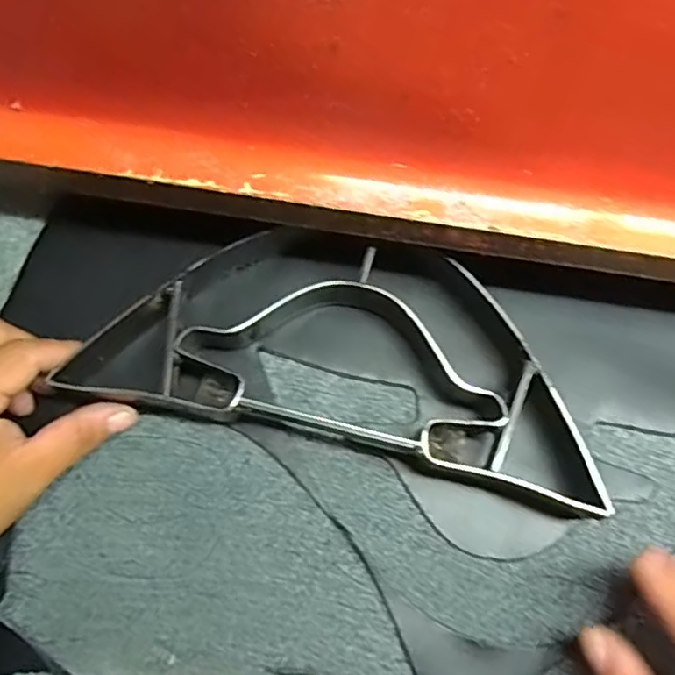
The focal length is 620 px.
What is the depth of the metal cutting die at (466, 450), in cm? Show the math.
Endpoints: (46, 377), (612, 515)
Physical size ~ 30.9 cm
Apparent size = sqrt((612 - 46)**2 + (515 - 377)**2) = 583 px
Depth = focal length * physical size / apparent size = 620 * 30.9 / 583 = 32.9 cm
